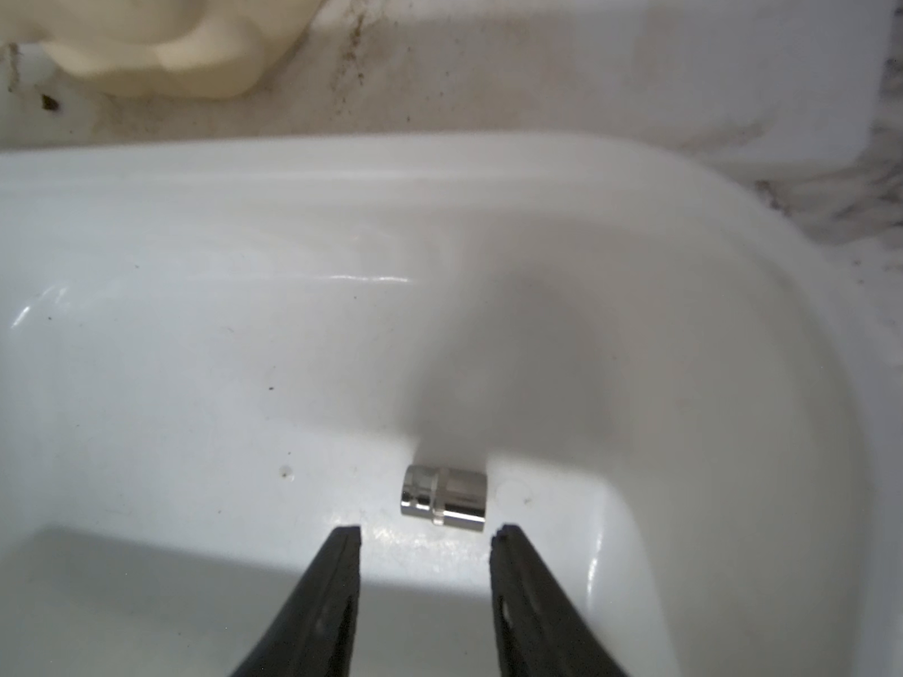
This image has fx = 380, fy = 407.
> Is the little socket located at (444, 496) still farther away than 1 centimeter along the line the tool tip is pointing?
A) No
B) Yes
B)
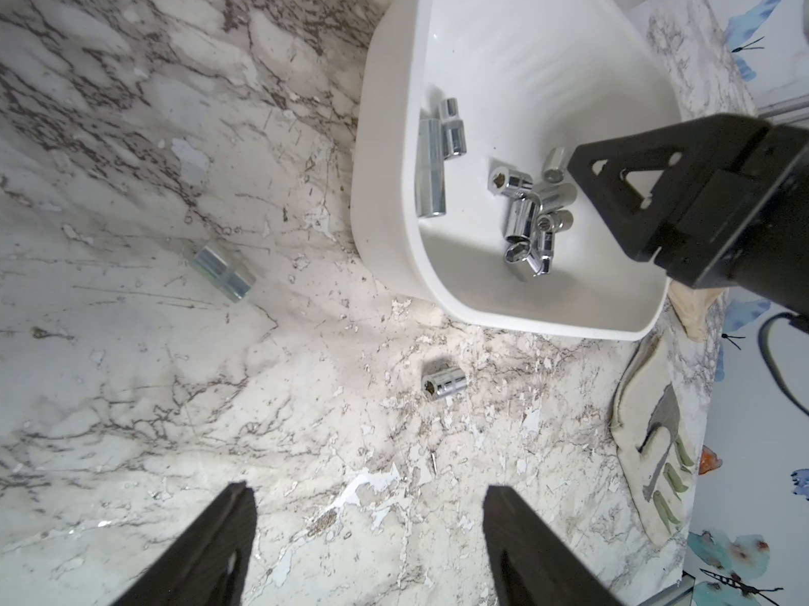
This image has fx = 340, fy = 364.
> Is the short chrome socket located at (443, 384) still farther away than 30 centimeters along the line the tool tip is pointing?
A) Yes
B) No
B)
